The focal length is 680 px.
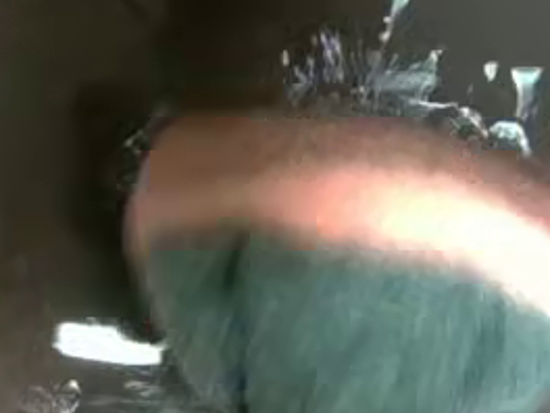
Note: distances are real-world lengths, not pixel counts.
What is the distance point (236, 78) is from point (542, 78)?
4.1cm

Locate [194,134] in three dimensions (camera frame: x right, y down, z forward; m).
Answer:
(-0.011, -0.009, 0.092)

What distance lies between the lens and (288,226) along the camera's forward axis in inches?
3.61

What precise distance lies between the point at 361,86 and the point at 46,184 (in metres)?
0.044

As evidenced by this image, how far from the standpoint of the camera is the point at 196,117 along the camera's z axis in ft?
0.299

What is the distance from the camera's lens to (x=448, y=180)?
0.093 metres

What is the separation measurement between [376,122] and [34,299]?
5.4 cm

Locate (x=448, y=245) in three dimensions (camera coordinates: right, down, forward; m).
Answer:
(0.024, 0.005, 0.093)

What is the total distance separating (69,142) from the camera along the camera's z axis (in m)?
0.089

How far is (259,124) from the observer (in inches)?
3.60

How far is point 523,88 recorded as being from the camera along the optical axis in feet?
0.295

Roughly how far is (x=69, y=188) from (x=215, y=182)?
0.019m

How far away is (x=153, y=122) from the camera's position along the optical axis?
9.1 cm

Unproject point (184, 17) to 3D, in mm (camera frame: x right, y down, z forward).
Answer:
(-11, -24, 87)

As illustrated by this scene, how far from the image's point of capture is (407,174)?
3.62 inches

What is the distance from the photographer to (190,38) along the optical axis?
0.088 meters
